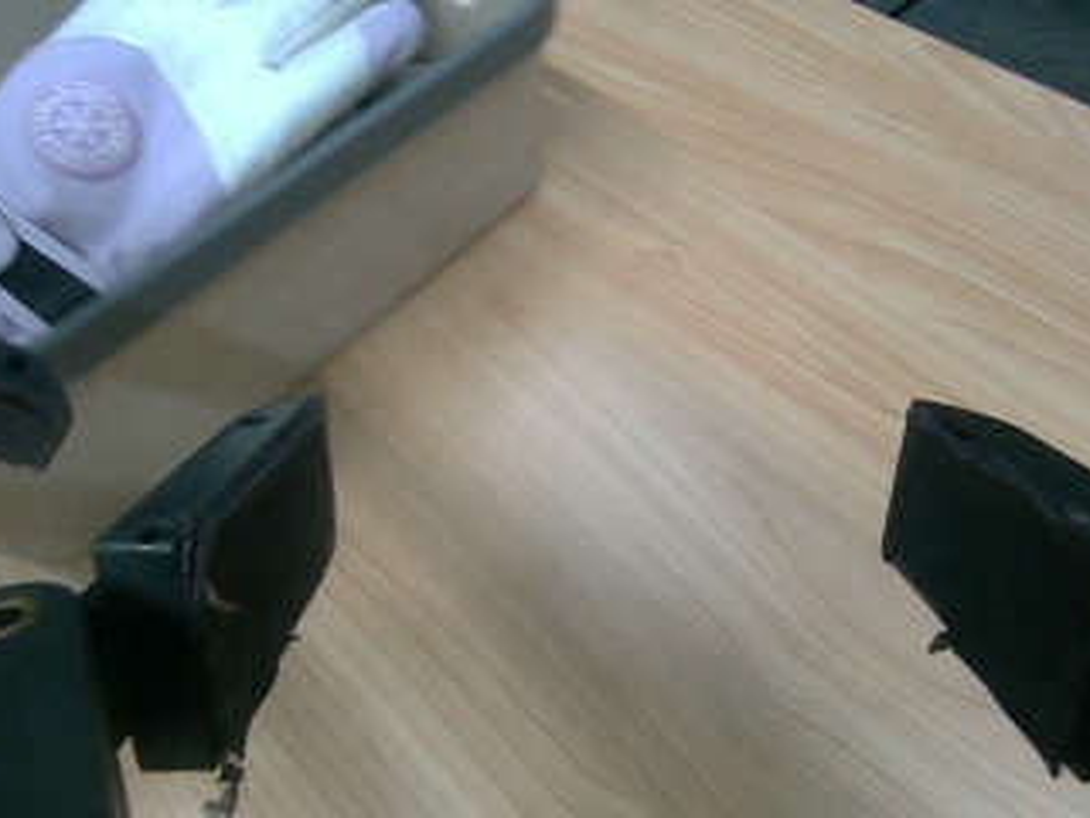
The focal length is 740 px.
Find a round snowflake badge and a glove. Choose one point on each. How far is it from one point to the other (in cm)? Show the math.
Round snowflake badge: at (80, 117), depth ≈ 22.8 cm
Glove: at (175, 93), depth ≈ 23.6 cm
Gap across the image ≈ 2.8 cm
Depth gap = 23.6 - 22.8 = 0.8 cm
Total distance = √(gap across the image² + depth gap²) = √(2.8² + 0.8²) = 2.9 cm
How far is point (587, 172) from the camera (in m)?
0.313
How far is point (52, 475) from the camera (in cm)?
20.4
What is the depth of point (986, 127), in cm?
31.5
